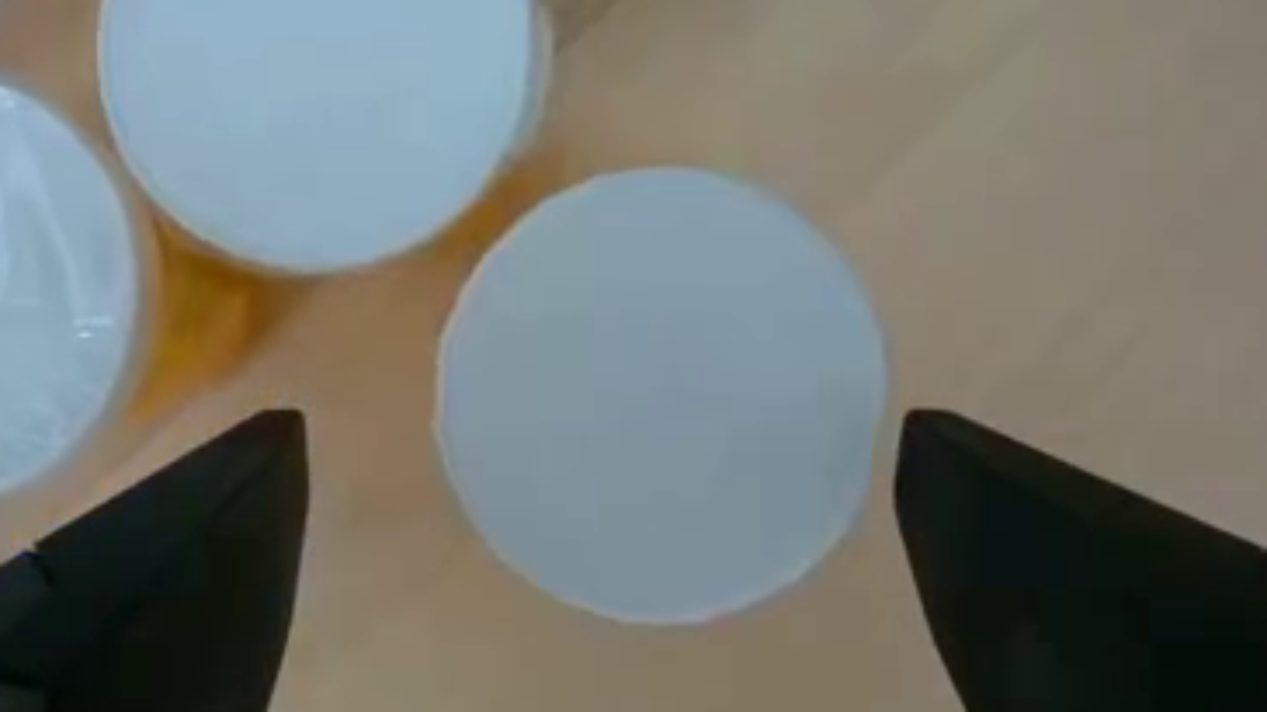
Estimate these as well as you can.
### Measured side to side, is the white cap at column 664, row 342 larger than 0.07 metres?
No.

